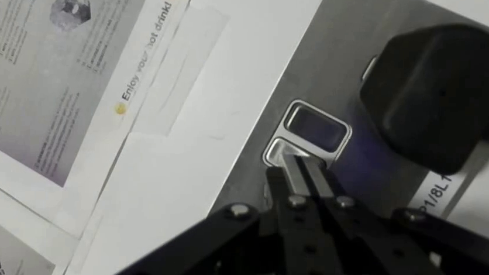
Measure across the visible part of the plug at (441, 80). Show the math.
True size ≈ 4.9 cm
Edge pixels: (400, 153), (472, 26)
Apparent size = √((472 − 400)² + (153 − 26)²) = 146 px
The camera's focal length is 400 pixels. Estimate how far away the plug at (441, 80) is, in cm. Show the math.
Distance from the camera = focal length × true size ÷ apparent size = 400 × 4.9 ÷ 146 = 13.4 cm
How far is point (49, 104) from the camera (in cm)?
21.6
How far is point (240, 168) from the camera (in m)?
0.190
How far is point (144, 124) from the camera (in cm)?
20.2
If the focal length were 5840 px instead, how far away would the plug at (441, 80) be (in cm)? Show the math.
Distance from the camera = focal length × true size ÷ apparent size = 5840 × 4.9 ÷ 146 = 196.0 cm
